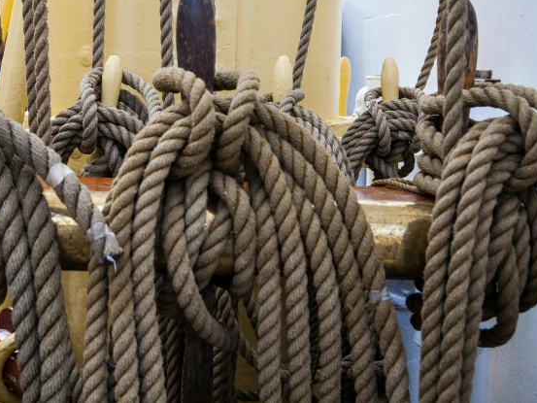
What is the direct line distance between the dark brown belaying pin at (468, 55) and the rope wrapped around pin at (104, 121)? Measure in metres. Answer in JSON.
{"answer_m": 0.67}
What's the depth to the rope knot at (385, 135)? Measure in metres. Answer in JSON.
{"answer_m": 2.15}
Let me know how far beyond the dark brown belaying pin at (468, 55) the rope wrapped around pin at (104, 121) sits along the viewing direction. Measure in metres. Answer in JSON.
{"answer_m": 0.37}
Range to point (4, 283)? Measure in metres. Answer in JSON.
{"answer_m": 1.37}
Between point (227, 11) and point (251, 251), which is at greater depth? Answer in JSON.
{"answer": "point (227, 11)"}
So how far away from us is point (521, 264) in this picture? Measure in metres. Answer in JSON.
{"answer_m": 1.41}
